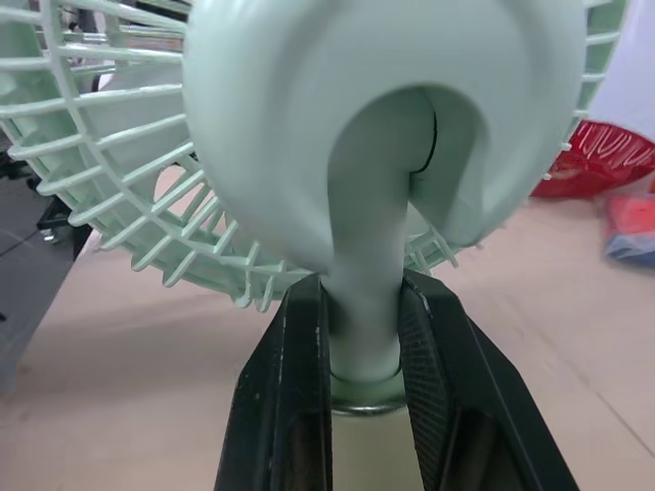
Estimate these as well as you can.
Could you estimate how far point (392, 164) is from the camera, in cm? 6.3 cm.
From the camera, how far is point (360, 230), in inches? It's roughly 2.8 in from the lens.
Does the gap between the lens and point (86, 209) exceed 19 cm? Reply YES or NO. NO
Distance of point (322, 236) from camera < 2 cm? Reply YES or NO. NO
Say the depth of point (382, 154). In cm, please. 6.1 cm.
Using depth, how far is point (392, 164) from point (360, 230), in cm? Close to 1.3 cm.
